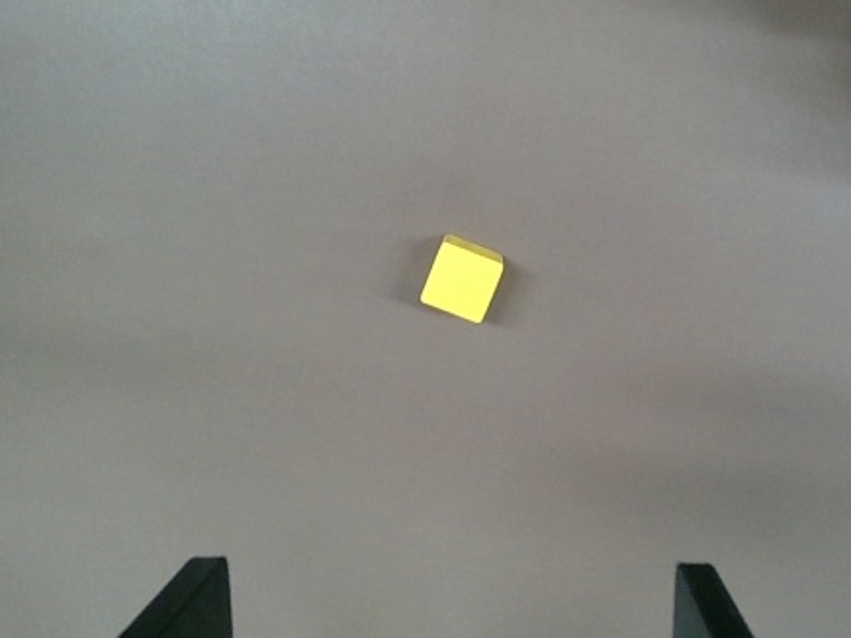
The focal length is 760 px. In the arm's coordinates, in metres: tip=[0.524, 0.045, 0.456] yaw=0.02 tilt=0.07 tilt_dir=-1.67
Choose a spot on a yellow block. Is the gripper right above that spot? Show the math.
Yellow block: pixel (462, 278)
Spot straight below the gripper: (494, 285)
Offset right in the image ~ -0.024 m
Offset up in the image ~ 0.004 m
Image right, in the arm's axes = (cos(yaw), sin(yaw)) = (cos(0.02), sin(0.02)) = (1.000, 0.020)
Image up, in the arm's axes = (-sin(yaw), cos(yaw)) = (-0.020, 1.000)
Move = offset right * image right + offset up * image up = -0.024 * (1.000, 0.020) + 0.004 * (-0.020, 1.000) = (-0.024, 0.004) m
Target = tip + move = (0.524, 0.045) + (-0.024, 0.004) = (0.500, 0.049) m
Length of the move = sqrt((-0.024)**2 + 0.004**2) = 0.024 m
Lined up (within 0.02 m)? 0.024 >= 0.02, so no
